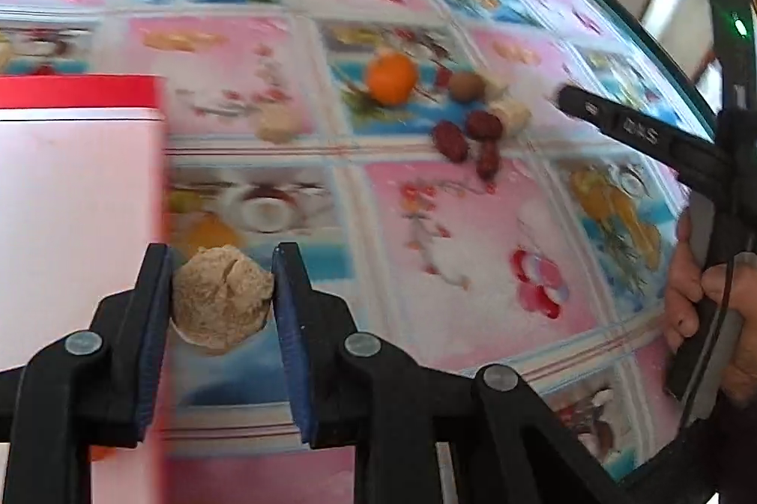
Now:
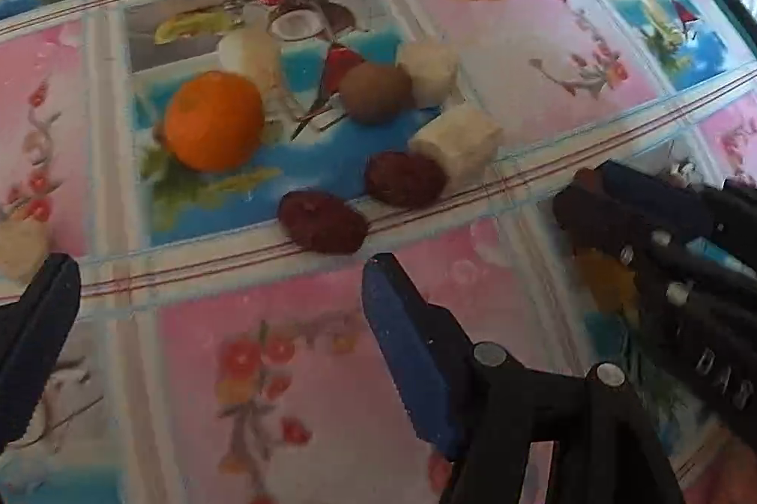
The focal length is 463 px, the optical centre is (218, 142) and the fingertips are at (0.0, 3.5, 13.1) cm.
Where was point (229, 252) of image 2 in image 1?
[398, 144]
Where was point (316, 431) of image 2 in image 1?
[454, 233]
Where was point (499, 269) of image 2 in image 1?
[530, 181]
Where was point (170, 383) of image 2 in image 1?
[374, 199]
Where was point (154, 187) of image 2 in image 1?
[352, 109]
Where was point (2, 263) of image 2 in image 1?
[255, 131]
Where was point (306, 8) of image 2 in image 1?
[422, 44]
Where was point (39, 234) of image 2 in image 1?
[279, 120]
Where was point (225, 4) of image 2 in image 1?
[376, 31]
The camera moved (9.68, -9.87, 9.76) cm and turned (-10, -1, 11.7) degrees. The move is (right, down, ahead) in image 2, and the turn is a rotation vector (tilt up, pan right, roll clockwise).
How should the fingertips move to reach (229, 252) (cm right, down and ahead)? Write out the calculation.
Match in image 1: (398, 144)
Lens distortion: small
Corrected for the turn = (398, 144) rotated by (10, 1, -11.7) degrees = (400, 24)
Parallax in y = 24 - 252 = -228 px
Pixels from centre = 24 - 142 = -118 px
Depth = (focal length * move down - pixels from centre * move ahead) / parallax = (463 * (-9.87) - (-118) * 9.76) / (-228) = (-4569.81 - (-1151.68)) / (-228) = -3418.13 / (-228) = 15.0 cm
Right of the camera = (x - centre x) * depth / focal length = (229 - 218) * 15.0 / 463 = 0.4 cm
Down from the camera = (y - centre y) * depth / focal length = (252 - 142) * 15.0 / 463 = 3.6 cm
From the fingertips = (right, down, depth) - fingertips = (0.4, 3.6, 15.0) - (0.0, 3.5, 13.1) = (0.4, 0.1, 1.9) cm
Between the fingers? no
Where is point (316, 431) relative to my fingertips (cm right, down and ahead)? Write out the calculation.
Match in image 1: (454, 233)
Lens distortion: too large to triangulate
Depth by eye ~ 11.1 cm
Right of the camera ~ 2.8 cm
Down from the camera ~ 8.3 cm
From the fingertips = (right, down, depth) - fingertips = (2.8, 8.3, 11.1) - (0.0, 3.5, 13.1) = (2.8, 4.8, -2.0) cm
Between the fingers? no
